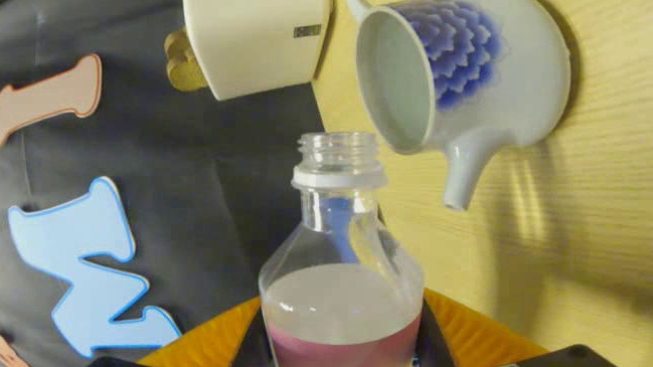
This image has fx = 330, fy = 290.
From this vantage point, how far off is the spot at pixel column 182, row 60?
That's 14.9 in.
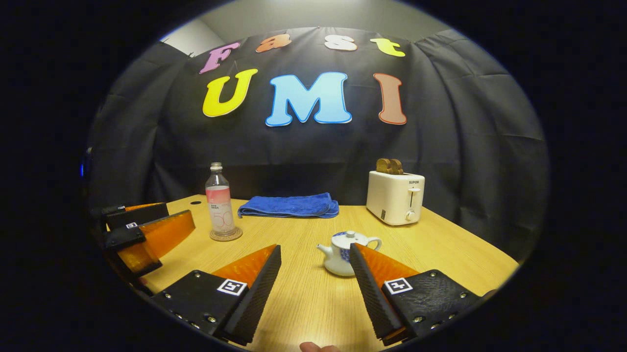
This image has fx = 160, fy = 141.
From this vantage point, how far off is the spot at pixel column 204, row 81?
That's 22.0 in.
